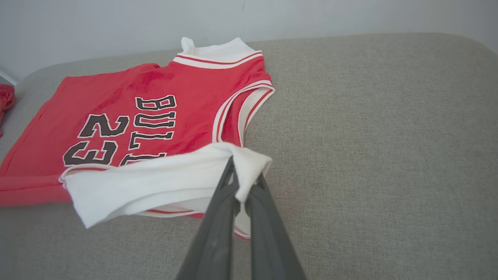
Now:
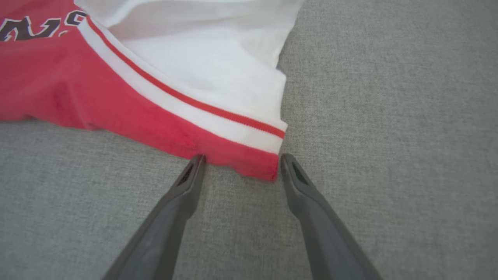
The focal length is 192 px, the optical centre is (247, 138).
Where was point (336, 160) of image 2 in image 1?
[297, 220]
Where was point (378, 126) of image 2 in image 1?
[324, 197]
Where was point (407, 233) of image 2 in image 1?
[336, 264]
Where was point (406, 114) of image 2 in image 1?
[343, 189]
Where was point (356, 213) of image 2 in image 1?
[307, 252]
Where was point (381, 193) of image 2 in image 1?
[322, 240]
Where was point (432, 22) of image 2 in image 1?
[374, 112]
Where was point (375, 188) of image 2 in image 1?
[319, 237]
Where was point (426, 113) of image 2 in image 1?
[356, 188]
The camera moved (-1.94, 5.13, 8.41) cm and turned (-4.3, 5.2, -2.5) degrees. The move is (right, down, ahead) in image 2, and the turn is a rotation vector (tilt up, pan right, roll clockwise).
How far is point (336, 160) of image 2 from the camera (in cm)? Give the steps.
Match in image 1: (297, 220)
Lens distortion: small
Corrected for the turn = (297, 220) rotated by (4.3, -5.2, 2.5) degrees = (275, 204)
Parallax in x = 275 - 336 = -61 px
Pixels from centre = 275 - 247 = 28 px
Depth = (focal length * move right - pixels from centre * move ahead) / parallax = (192 * (-1.94) - 28 * 8.41) / (-61) = (-372.48 - 235.48) / (-61) = -607.96 / (-61) = 10.0 cm
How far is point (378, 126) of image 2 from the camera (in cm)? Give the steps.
Match in image 1: (324, 197)
Lens distortion: small
Corrected for the turn = (324, 197) rotated by (4.3, -5.2, 2.5) degrees = (301, 183)
Parallax in x = 301 - 378 = -77 px
Pixels from centre = 301 - 247 = 54 px
Depth = (focal length * move right - pixels from centre * move ahead) / parallax = (192 * (-1.94) - 54 * 8.41) / (-77) = (-372.48 - 454.14) / (-77) = -826.62 / (-77) = 10.7 cm
